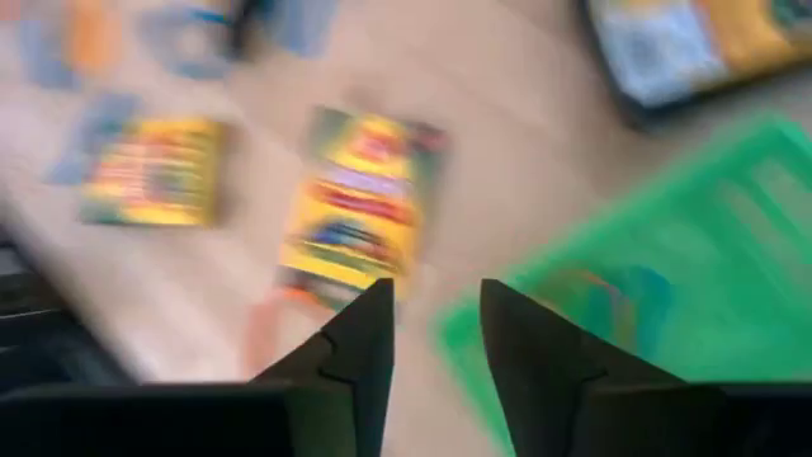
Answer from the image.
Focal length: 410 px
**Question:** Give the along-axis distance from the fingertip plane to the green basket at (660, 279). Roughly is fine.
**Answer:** approximately 0.08 m

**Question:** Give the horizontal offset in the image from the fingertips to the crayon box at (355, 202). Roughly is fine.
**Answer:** 0.04 m left

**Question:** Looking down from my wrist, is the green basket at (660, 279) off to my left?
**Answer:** no

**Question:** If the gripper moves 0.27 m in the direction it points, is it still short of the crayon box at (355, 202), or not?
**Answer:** no

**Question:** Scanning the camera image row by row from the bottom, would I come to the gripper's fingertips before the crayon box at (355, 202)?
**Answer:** yes

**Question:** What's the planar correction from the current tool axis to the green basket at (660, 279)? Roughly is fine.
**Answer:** 0.11 m right / 0.04 m down

